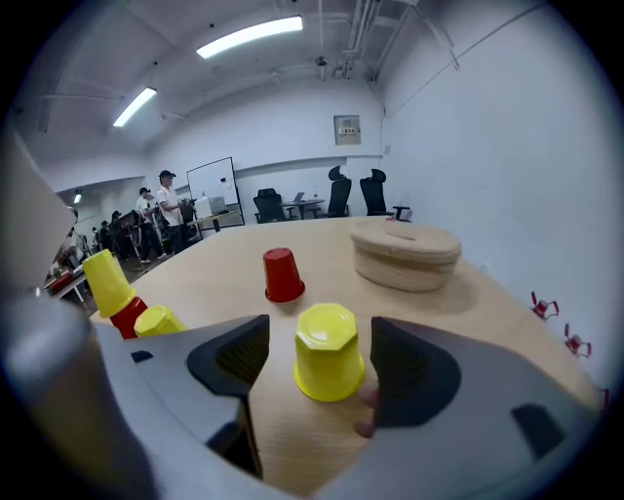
Prompt: Does the photo show a small yellow plastic cup?
Response: Yes.

